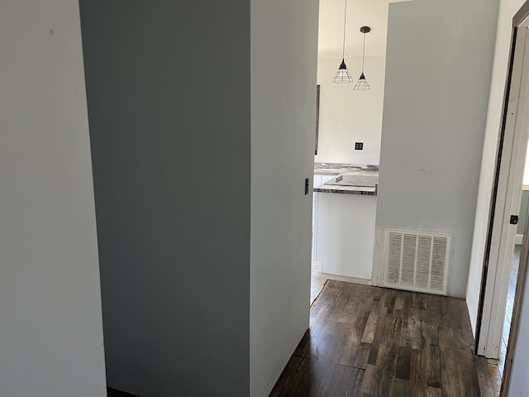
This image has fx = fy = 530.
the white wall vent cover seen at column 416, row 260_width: 2 feet.
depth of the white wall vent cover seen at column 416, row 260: 15 feet.
